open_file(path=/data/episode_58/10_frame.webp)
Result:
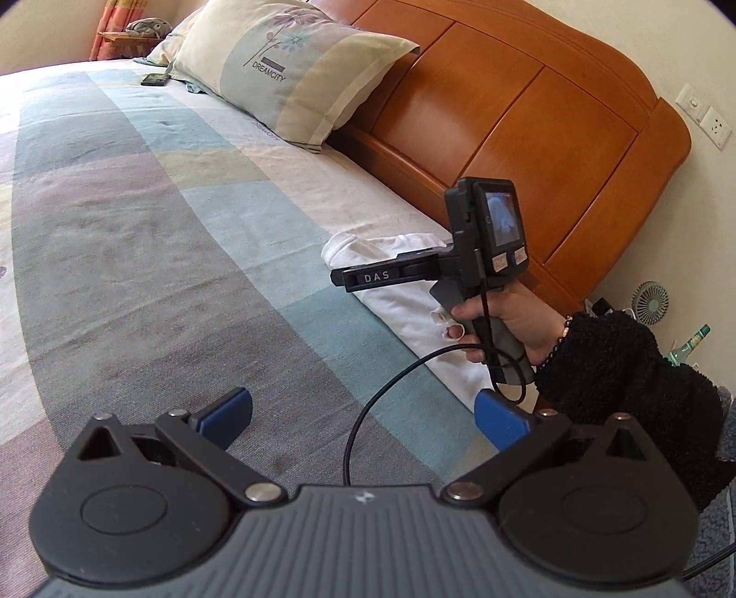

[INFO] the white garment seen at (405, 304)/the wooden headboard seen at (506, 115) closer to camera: The white garment
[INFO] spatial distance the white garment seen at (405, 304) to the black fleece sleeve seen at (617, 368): 24.0 centimetres
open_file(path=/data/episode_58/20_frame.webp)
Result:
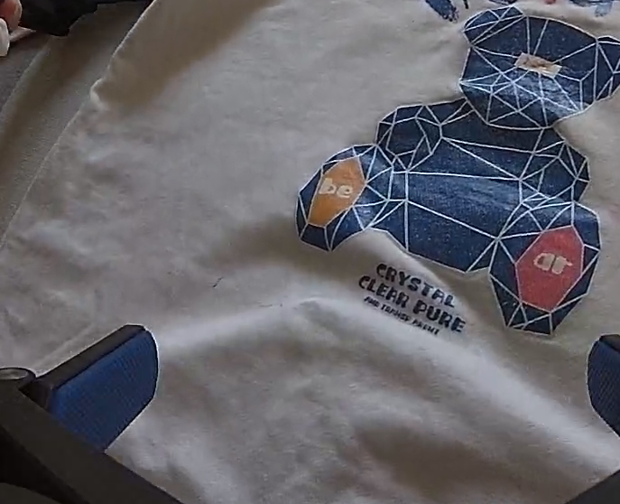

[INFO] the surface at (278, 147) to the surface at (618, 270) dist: 13.5 centimetres
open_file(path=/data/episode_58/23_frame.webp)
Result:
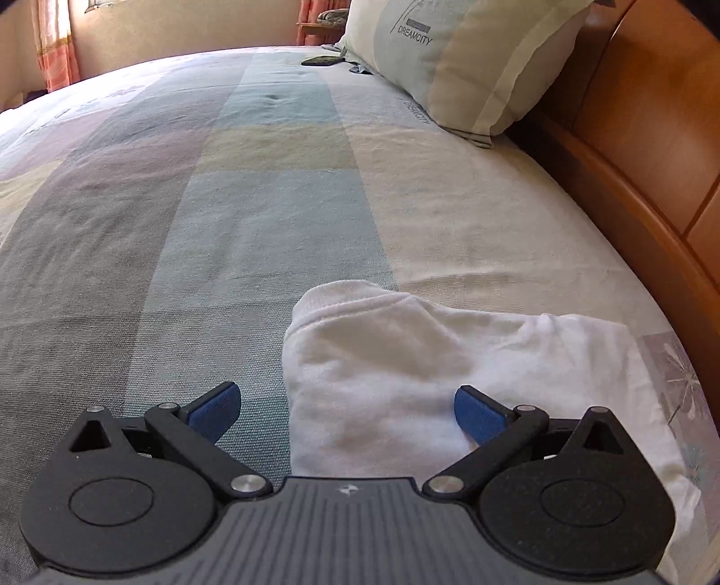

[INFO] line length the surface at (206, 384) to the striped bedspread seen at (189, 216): 15.7 centimetres
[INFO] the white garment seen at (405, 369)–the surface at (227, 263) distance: 14.5 centimetres
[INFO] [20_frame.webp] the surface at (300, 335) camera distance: 21.1 centimetres
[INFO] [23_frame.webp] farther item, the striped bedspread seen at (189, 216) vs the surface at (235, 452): The striped bedspread seen at (189, 216)
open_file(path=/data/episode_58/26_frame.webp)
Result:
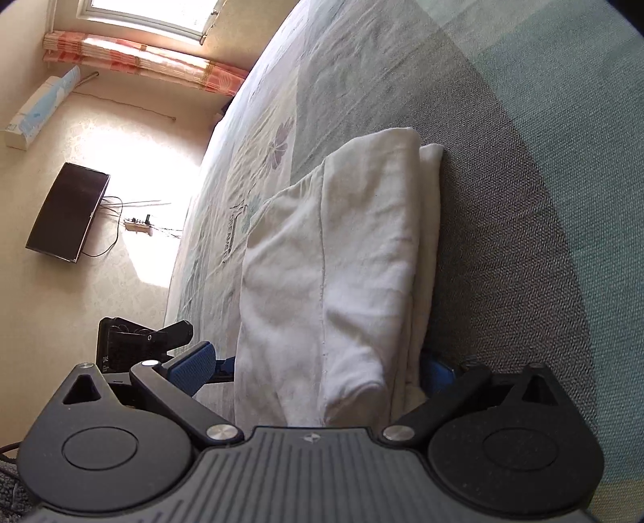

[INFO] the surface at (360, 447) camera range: 5.2 centimetres
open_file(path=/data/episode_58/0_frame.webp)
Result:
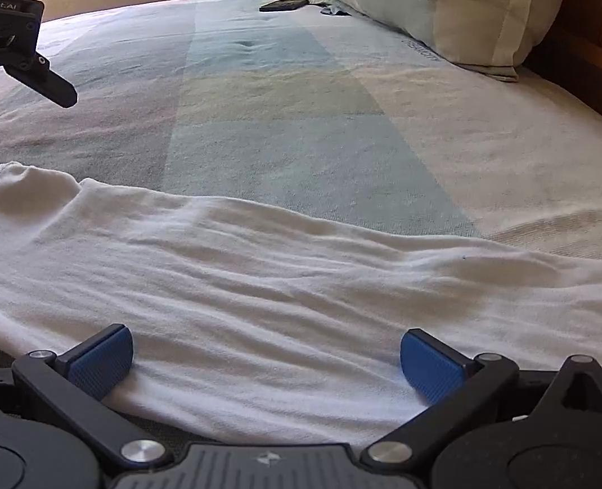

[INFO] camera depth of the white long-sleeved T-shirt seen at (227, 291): 17.2 centimetres
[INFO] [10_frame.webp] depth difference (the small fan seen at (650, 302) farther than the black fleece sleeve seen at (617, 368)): 34.8 centimetres
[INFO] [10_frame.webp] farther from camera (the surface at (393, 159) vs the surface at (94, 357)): The surface at (393, 159)
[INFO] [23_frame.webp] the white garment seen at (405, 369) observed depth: 15.1 centimetres
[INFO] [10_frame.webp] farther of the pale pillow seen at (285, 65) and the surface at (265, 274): The pale pillow seen at (285, 65)
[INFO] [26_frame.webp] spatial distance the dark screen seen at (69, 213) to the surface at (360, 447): 224.6 centimetres
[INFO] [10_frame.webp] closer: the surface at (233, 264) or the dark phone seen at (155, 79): The surface at (233, 264)
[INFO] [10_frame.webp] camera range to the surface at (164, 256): 31.4 centimetres
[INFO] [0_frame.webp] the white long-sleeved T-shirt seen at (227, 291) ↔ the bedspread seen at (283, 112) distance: 20.1 centimetres
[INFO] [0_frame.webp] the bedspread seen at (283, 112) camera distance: 32.7 centimetres
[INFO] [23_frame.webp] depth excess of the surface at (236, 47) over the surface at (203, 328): 136.4 centimetres
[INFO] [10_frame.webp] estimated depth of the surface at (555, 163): 57.7 centimetres
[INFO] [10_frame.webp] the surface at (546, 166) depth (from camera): 58.8 centimetres
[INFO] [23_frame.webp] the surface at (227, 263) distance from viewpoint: 22.4 centimetres
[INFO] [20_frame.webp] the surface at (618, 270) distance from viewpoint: 17.9 centimetres
